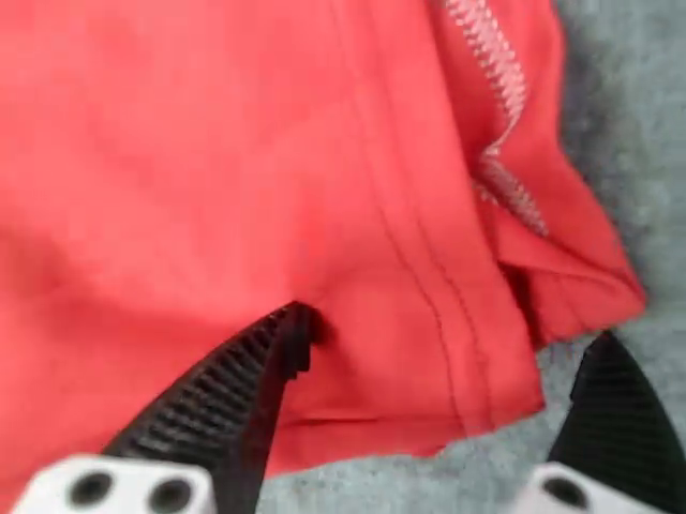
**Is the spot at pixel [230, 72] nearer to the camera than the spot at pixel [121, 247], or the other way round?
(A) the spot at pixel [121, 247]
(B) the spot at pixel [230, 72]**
B

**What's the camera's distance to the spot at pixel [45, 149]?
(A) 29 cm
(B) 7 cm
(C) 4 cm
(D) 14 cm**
D

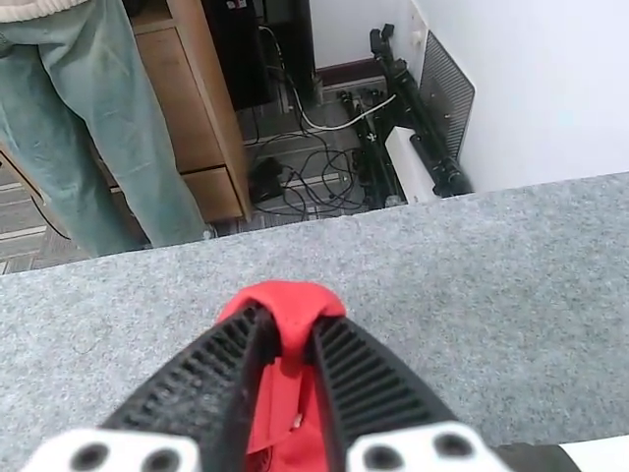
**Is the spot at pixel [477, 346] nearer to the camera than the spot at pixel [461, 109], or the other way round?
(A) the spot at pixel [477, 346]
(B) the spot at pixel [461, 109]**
A

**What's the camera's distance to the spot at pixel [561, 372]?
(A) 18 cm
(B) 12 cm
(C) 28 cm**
C

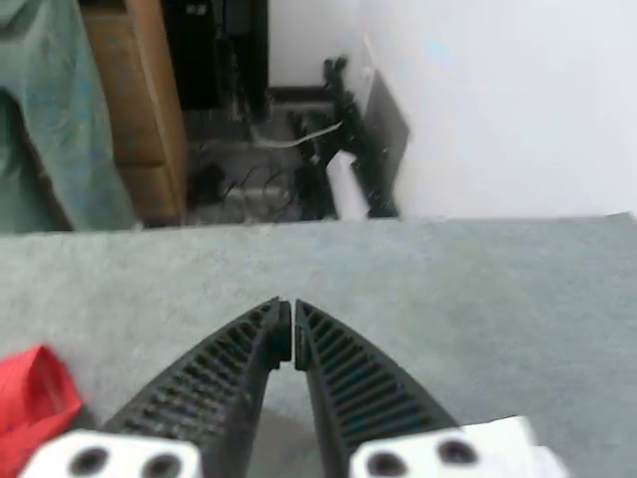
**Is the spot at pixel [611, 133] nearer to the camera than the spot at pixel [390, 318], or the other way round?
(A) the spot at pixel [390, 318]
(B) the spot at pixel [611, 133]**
A

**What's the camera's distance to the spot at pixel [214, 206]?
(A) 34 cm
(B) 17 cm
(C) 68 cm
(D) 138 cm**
D

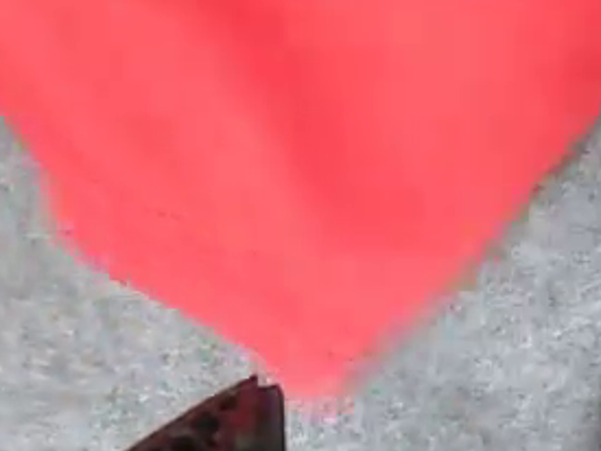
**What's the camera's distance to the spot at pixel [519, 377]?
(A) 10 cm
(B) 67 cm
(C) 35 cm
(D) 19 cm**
D

